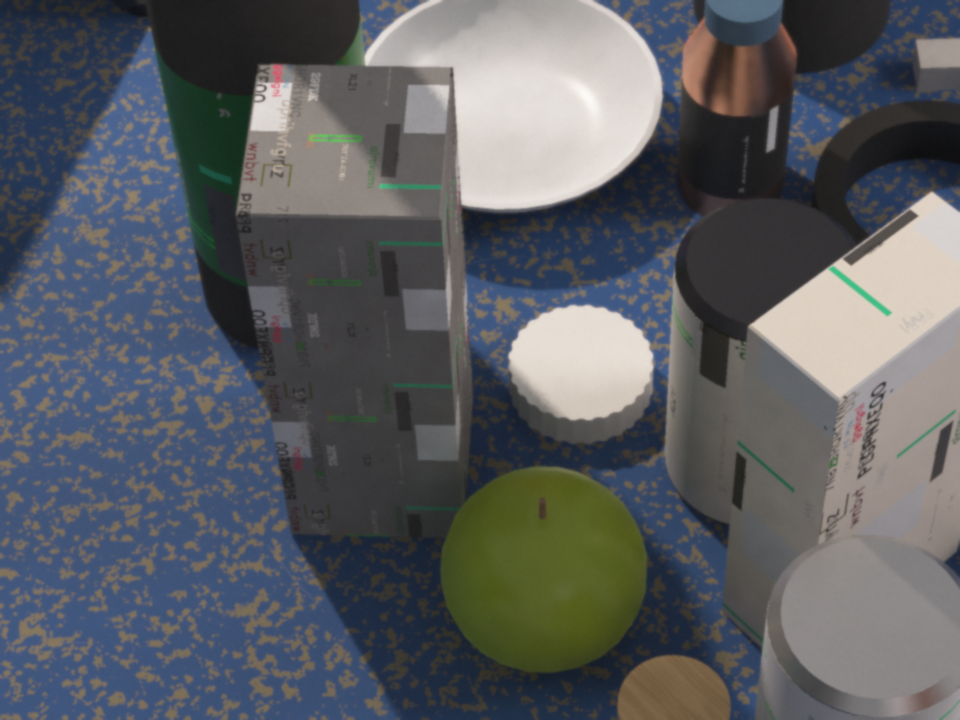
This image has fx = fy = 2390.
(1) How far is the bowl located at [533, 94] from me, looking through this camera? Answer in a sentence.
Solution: Seen from the camera, the bowl located at [533, 94] lies at a depth of 41.1 in.
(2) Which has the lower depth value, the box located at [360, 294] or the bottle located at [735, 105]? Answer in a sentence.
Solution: Between the box located at [360, 294] and the bottle located at [735, 105], the lens is nearest to the box.
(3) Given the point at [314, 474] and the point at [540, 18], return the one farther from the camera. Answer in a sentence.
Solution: Looking at the point at [314, 474] and the point at [540, 18], the one further back is the point at [540, 18].
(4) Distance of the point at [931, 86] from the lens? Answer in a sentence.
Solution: In camera coordinates, the point at [931, 86] has a depth of 41.0 in.
